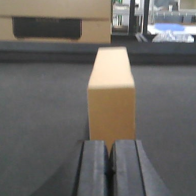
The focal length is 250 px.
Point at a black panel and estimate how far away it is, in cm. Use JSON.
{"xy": [44, 20], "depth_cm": 92.1}
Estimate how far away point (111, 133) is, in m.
0.294
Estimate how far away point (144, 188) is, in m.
0.092
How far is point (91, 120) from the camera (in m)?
0.286
